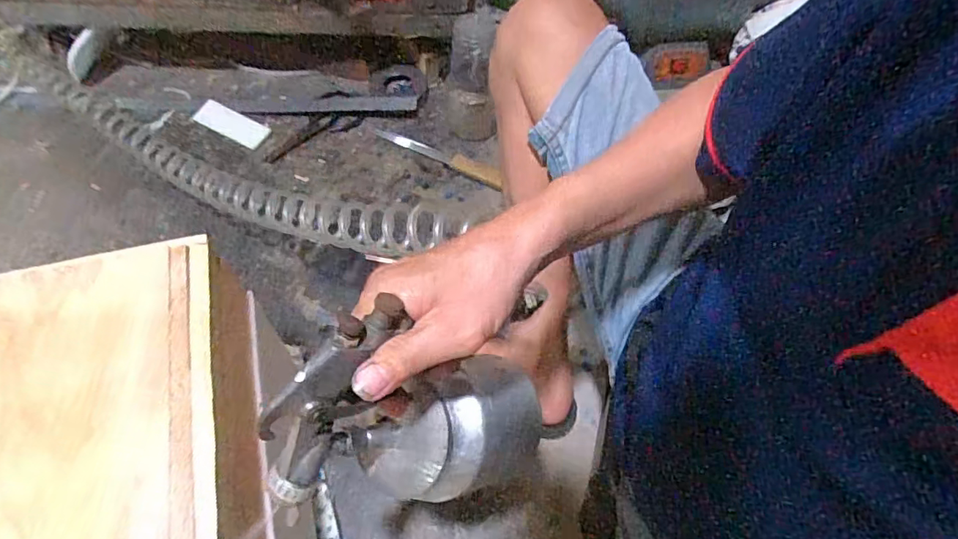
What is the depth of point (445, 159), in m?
0.950
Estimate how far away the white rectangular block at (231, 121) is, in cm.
98.2
